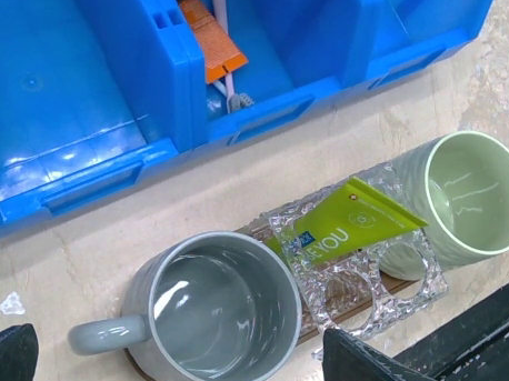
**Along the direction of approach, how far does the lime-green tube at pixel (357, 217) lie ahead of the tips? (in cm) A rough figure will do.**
10 cm

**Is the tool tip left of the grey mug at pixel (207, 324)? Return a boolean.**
true

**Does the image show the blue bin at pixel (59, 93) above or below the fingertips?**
above

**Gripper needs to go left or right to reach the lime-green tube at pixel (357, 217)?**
right

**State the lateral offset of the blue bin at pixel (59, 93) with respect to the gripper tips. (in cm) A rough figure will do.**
11 cm left

